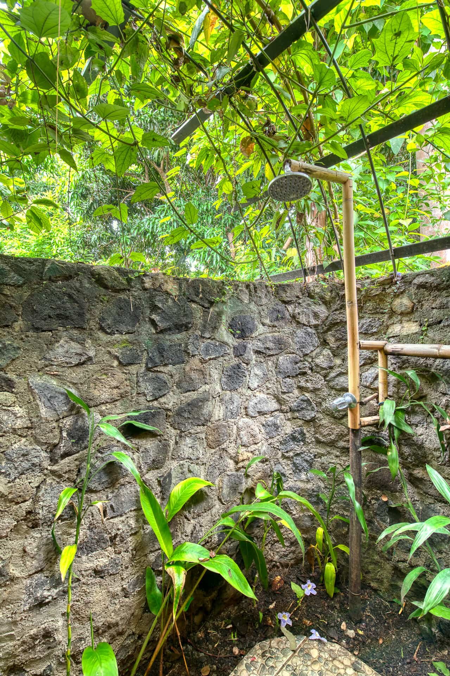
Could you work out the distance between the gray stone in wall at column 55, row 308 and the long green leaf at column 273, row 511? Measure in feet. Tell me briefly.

Estimated: 4.3ft.

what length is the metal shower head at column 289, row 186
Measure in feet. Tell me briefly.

around 0.6ft

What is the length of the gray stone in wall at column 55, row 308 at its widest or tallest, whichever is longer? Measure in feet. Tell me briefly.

Best guess, 0.9ft.

